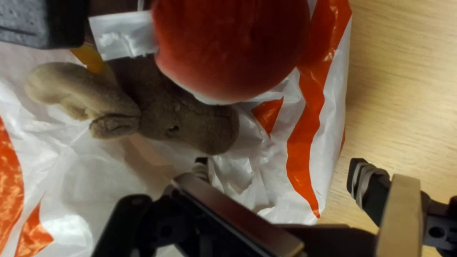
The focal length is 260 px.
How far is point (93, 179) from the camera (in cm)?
15.1
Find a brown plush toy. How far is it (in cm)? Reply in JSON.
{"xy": [132, 102], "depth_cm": 14.7}
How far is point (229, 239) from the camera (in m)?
0.085
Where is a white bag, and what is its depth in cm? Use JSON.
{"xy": [88, 170], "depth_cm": 15.3}
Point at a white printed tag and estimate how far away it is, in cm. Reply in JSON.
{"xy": [122, 30], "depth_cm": 10.8}
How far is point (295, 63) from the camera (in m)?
0.132
